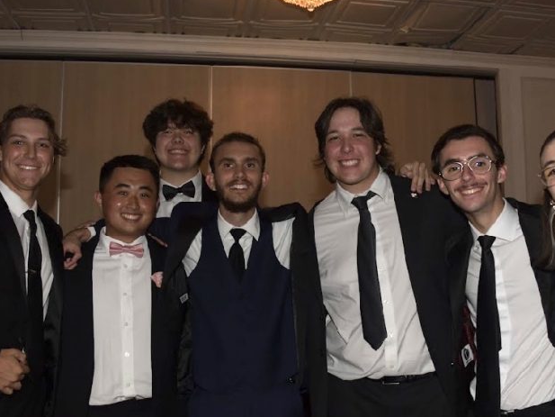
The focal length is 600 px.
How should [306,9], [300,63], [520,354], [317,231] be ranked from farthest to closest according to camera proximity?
[300,63] → [306,9] → [317,231] → [520,354]

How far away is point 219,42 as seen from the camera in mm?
4788

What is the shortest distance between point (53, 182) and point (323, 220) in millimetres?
3029

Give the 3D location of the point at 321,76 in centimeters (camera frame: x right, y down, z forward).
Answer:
(37, -111, 511)

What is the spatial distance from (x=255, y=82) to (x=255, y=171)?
8.93 feet

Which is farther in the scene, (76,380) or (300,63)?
(300,63)

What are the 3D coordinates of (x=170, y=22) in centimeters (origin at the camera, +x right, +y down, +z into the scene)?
(-79, -137, 452)

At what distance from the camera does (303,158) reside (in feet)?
16.7

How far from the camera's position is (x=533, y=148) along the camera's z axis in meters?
5.17

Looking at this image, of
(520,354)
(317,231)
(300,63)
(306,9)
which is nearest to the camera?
(520,354)

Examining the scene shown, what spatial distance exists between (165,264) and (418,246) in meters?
0.97

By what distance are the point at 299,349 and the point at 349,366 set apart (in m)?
0.20

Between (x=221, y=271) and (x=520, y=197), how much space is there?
358 centimetres

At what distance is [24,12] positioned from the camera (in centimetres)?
431

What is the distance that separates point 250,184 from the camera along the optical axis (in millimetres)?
2435

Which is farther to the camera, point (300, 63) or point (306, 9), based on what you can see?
point (300, 63)

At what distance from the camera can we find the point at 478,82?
5392 millimetres

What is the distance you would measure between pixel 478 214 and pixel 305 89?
10.3ft

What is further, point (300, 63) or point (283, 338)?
point (300, 63)

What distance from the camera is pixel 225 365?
224 centimetres

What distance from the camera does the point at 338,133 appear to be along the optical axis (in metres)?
2.51

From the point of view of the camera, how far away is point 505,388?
79.2 inches

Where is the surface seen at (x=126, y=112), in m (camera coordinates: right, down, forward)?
(-1.22, -0.77, 4.91)
